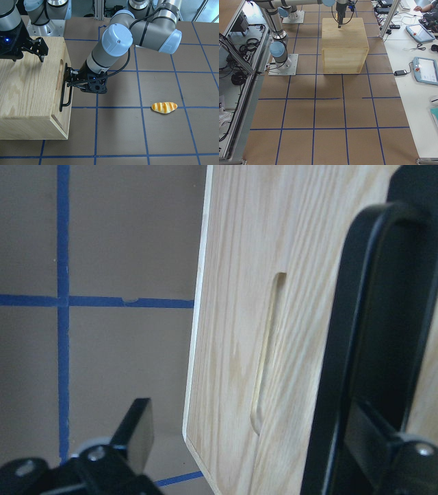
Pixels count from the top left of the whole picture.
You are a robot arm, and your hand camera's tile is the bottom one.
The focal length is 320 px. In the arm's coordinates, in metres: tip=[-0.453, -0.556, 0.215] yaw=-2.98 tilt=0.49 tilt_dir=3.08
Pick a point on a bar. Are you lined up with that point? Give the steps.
Bar: pixel (350, 336)
Where the gripper would land: (146, 311)
Gap right in the image ≈ 0.025 m
Gap up in the image ≈ 0.043 m, ignoring height (the point only appears below the landing spot because of the viewpoint)
Image right, in the arm's axes = (cos(yaw), sin(yaw)) = (cos(-2.98), sin(-2.98)) = (-0.987, -0.161)
Image up, in the arm's axes = (-sin(yaw), cos(yaw)) = (0.161, -0.987)
Move = gap right * image right + gap up * image up = 0.025 * (-0.987, -0.161) + 0.043 * (0.161, -0.987) = (-0.018, -0.046) m
Target = tip + move = (-0.453, -0.556) + (-0.018, -0.046) = (-0.471, -0.602) m
Distance to move = sqrt((-0.018)^2 + (-0.046)^2) = 0.049 m
Lined up (within 0.02 m)? 0.049 >= 0.02, so no
